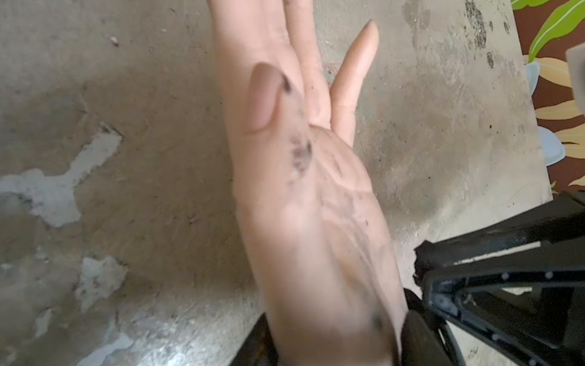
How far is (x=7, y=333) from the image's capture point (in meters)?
0.111

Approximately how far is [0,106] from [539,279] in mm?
187

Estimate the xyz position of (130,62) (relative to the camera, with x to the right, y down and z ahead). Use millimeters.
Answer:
(-59, -43, 130)

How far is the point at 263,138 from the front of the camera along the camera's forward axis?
2.55 inches

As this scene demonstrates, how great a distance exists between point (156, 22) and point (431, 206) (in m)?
0.210

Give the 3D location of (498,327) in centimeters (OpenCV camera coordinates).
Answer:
(8.4, 5.5, 13.1)

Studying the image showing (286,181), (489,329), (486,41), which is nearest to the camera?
(286,181)

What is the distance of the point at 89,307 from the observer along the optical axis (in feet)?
0.399

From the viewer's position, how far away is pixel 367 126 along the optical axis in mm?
208

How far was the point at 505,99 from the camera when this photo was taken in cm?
36.7

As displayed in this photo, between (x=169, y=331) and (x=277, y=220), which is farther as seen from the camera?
(x=169, y=331)

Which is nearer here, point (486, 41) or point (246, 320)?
point (246, 320)

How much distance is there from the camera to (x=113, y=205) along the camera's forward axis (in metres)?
0.126

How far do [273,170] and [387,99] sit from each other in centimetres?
18.0

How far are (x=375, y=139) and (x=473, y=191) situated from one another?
145 millimetres

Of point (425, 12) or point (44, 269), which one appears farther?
point (425, 12)

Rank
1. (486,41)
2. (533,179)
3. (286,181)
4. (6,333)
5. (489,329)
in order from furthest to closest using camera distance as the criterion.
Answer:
1. (533,179)
2. (486,41)
3. (489,329)
4. (6,333)
5. (286,181)

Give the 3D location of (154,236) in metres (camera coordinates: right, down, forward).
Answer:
(-0.049, 0.017, 0.133)

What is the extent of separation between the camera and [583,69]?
117mm

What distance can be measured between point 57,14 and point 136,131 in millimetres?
42

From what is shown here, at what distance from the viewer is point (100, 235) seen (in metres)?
0.124

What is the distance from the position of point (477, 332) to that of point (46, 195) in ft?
0.532

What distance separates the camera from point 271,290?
7.2cm
